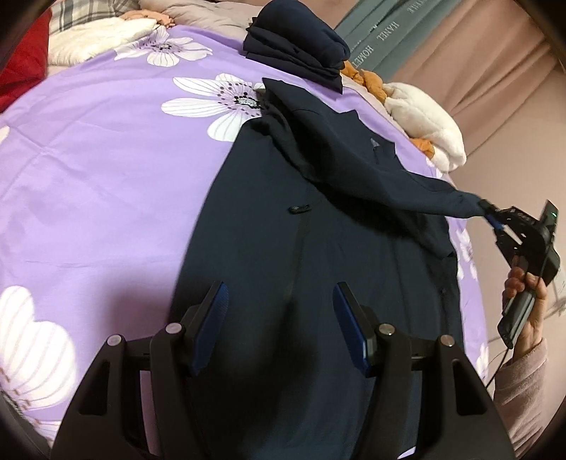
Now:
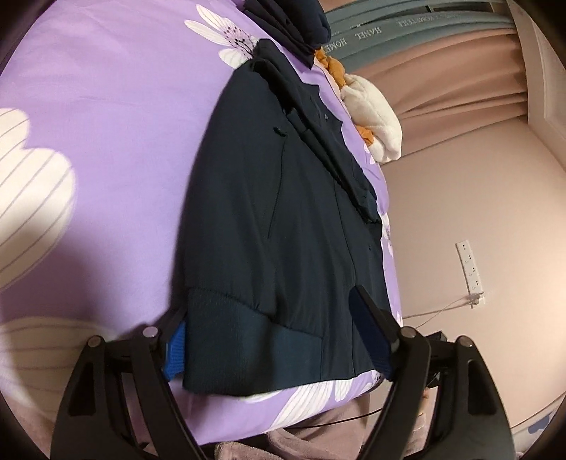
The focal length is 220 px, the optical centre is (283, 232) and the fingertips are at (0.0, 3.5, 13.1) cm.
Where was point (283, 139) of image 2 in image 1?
[304, 216]
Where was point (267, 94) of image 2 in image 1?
[278, 160]
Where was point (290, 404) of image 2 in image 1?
out of view
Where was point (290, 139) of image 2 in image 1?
[316, 210]
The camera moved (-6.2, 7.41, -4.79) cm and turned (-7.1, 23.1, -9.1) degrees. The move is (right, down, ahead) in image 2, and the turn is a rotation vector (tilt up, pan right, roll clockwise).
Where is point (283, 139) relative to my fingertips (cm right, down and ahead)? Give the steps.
In image 1: (304, 216)
Lens distortion: small
With the camera's turn undone = (304, 216) rotated by (7.1, -23.1, 9.1) degrees = (218, 183)
Disparity in x = 218 − 283 = -65 px
Pixels from centre = 218 − 283 = -65 px
Depth = (focal length × move right − pixels from centre × move ahead) / disparity = (220 × (-6.2) − (-65) × (-4.79)) / (-65) = (-1364 − 311.35) / (-65) = -1675.35 / (-65) = 25.8 cm
Right of the camera ≈ -0.1 cm
Down from the camera ≈ -11.6 cm
From the fingertips = (right, down, depth) − fingertips = (-0.1, -11.6, 25.8) − (0.0, 3.5, 13.1) = (-0.1, -15.1, 12.7) cm
Would closing now pinch that exact spot? no
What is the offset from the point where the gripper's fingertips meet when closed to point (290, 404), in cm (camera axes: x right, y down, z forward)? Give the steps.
In image 1: out of view, so can't triangulate
Estimated depth ≈ 13.1 cm
Right of the camera ≈ 0.5 cm
Down from the camera ≈ 13.4 cm
From the fingertips = (right, down, depth) − fingertips = (0.5, 13.4, 13.1) − (0.0, 3.5, 13.1) = (0.5, 9.9, 0.0) cm
Would closing now pinch that exact spot? no
